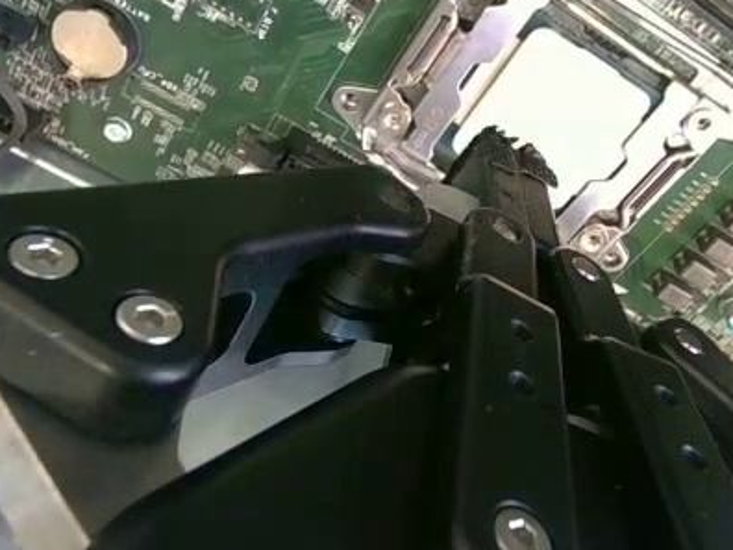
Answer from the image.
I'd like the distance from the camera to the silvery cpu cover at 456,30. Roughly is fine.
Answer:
approx. 18 cm
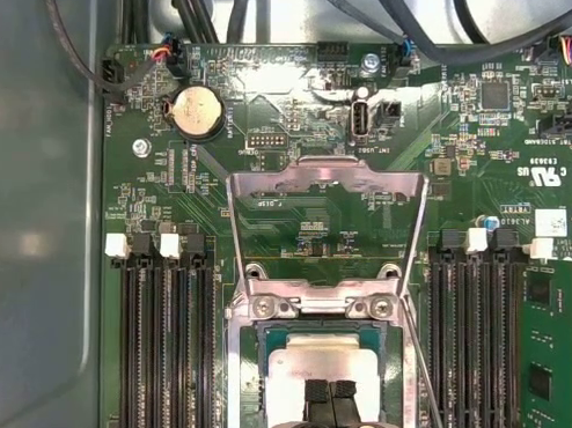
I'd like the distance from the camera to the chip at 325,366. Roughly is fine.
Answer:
approx. 18 cm
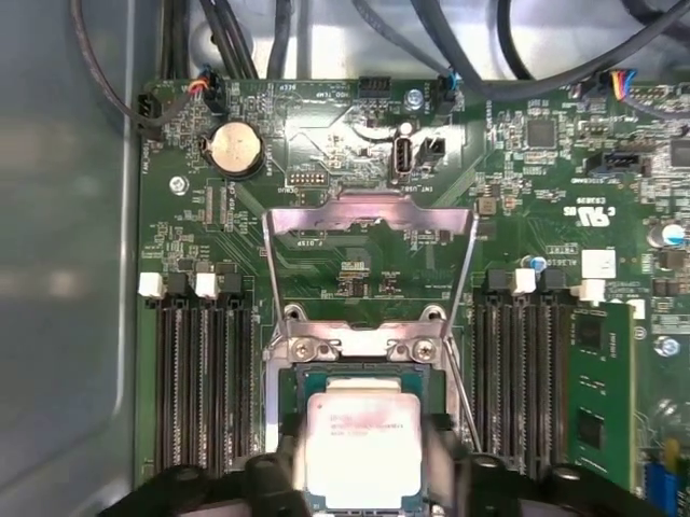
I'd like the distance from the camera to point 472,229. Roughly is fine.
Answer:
approx. 17 cm
